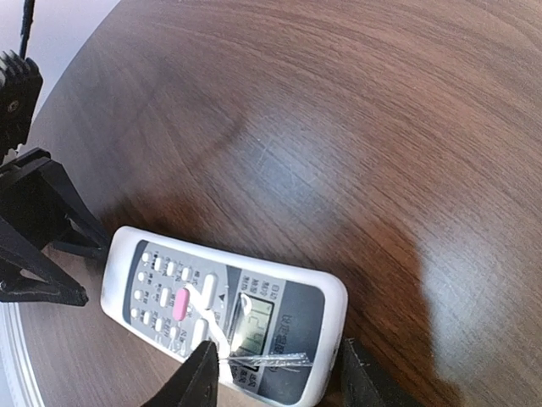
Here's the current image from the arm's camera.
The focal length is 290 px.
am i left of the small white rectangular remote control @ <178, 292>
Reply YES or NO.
NO
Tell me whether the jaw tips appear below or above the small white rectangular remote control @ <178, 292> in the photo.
below
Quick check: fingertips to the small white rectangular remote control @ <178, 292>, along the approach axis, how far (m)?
about 0.026 m
